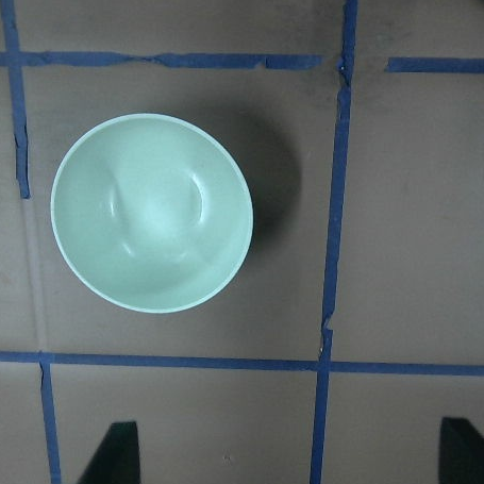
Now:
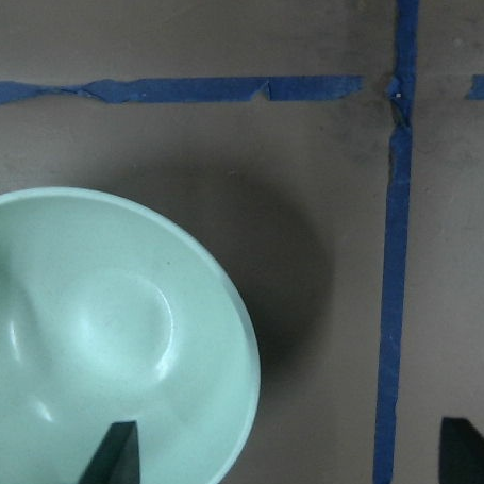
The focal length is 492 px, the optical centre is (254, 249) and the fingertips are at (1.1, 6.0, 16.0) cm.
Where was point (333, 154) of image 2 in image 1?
[303, 103]
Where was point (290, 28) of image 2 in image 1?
[280, 25]
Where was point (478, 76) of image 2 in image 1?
[391, 58]
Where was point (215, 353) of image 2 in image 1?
[228, 220]
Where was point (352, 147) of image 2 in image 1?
[315, 99]
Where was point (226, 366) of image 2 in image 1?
[233, 226]
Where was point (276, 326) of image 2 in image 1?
[265, 209]
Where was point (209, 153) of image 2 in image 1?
[229, 99]
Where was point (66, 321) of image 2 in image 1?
[139, 201]
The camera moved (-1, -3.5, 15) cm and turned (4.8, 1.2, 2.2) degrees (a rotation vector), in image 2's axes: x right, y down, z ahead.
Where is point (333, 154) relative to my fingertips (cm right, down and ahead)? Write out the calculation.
In image 1: (303, 103)
Lens distortion: small
Without the rotation = (303, 103) rotated by (-4.8, -1.2, -2.2) degrees = (287, 146)
Disparity in x = 287 - 333 = -46 px
Pixels from centre = 287 - 254 = 33 px
Depth = (focal length * move right - pixels from centre * move ahead) / disparity = (492 * (-1) - 33 * 15) / (-46) = (-492 - 495) / (-46) = -987 / (-46) = 21.5 cm
Right of the camera = (x - centre x) * depth / focal length = (333 - 254) * 21.5 / 492 = 3.5 cm
Down from the camera = (y - centre y) * depth / focal length = (154 - 249) * 21.5 / 492 = -4.2 cm
Offset = (right, down, depth) - fingertips = (3.5, -4.2, 21.5) - (1.1, 6.0, 16.0) = (2.4, -10.2, 5.5) cm
Is that point where the fingertips would close? no
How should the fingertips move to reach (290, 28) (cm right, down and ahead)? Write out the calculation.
In image 1: (280, 25)
Lens distortion: small
Without the rotation = (280, 25) rotated by (-4.8, -1.2, -2.2) degrees = (261, 73)
Disparity in y = 73 - 28 = 45 px
Pixels from centre = 73 - 249 = -176 px
Depth = (focal length * move down - pixels from centre * move ahead) / disparity = (492 * (-3.5) - (-176) * 15) / 45 = (-1722 - (-2640)) / 45 = 918 / 45 = 20.4 cm
Right of the camera = (x - centre x) * depth / focal length = (290 - 254) * 20.4 / 492 = 1.5 cm
Down from the camera = (y - centre y) * depth / focal length = (28 - 249) * 20.4 / 492 = -9.2 cm
Offset = (right, down, depth) - fingertips = (1.5, -9.2, 20.4) - (1.1, 6.0, 16.0) = (0.4, -15.2, 4.4) cm
Is that point where the fingertips would close? no
